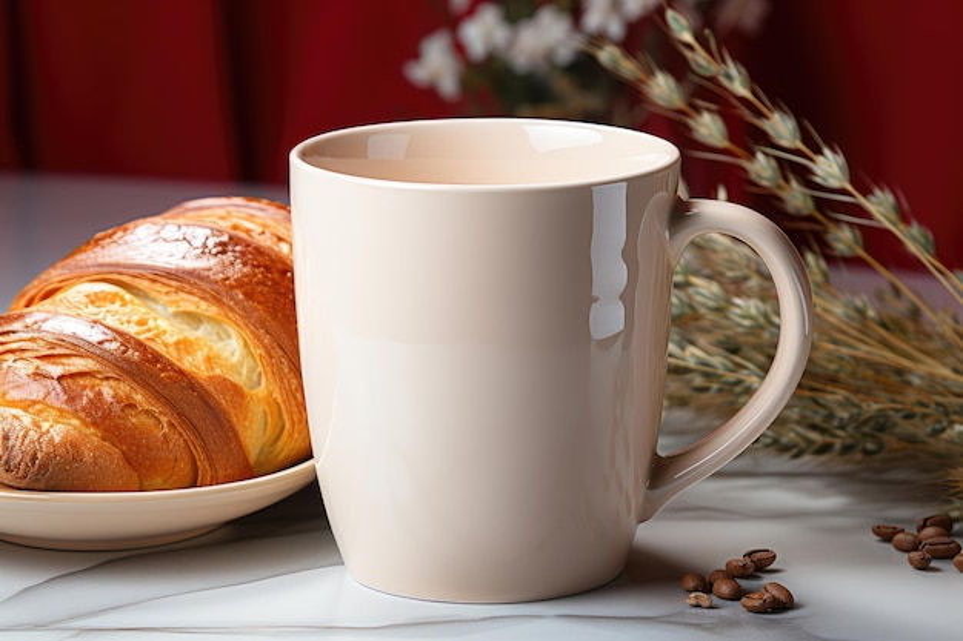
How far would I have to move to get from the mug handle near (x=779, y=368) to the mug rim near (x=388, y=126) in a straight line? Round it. About 10 cm.
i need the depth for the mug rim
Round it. About 50 cm.
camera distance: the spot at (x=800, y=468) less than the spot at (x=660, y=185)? No.
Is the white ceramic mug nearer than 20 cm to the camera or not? No.
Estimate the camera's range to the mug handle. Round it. About 47 cm.
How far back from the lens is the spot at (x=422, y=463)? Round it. About 45 cm.
